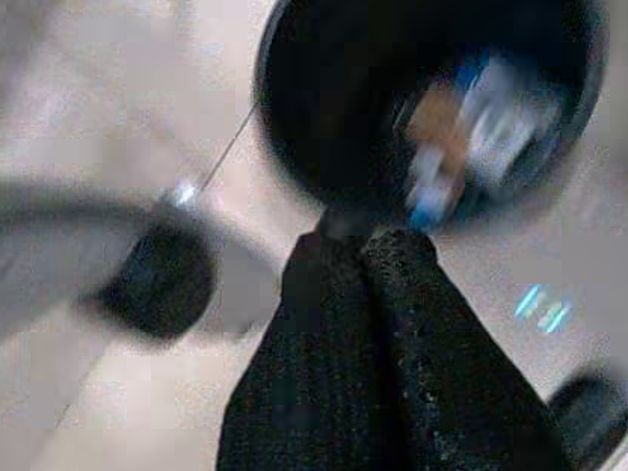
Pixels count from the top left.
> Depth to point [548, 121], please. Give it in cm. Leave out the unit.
54.7
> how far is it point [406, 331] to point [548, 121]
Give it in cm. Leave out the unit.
53.4
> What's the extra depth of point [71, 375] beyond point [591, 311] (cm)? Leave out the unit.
28.6
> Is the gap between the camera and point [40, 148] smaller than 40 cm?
no
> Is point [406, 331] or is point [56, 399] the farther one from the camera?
point [56, 399]
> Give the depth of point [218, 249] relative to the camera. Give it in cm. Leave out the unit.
38.4
